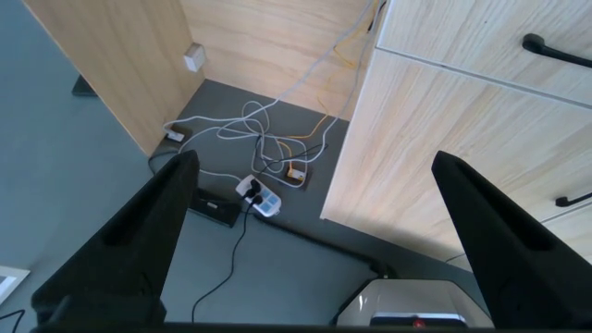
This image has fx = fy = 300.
**Question:** Guess how far pixel x=311, y=240 is from the lens. (in cm) A rough figure will do. Write numbers in words.
**Answer:** One hundred four centimetres

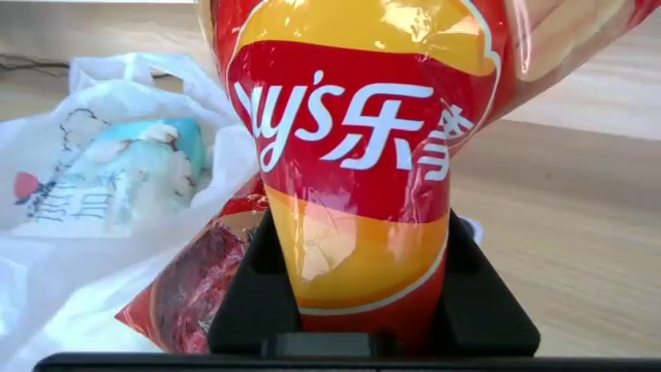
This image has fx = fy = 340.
**Question:** Guess how far pixel x=133, y=279 is from the lens. (in cm) A rough figure will do. Write numbers in words.
**Answer:** Twenty-two centimetres

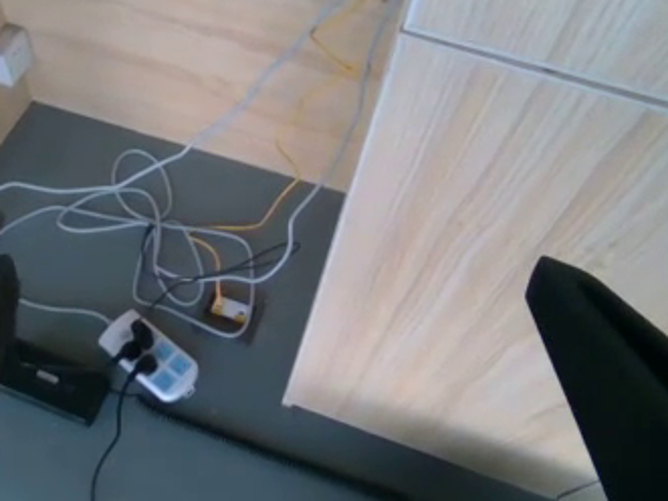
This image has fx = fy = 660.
**Question:** Guess how far pixel x=107, y=25 is from the lens. (in cm) A rough figure will do. Write numbers in words.
**Answer:** One hundred eight centimetres

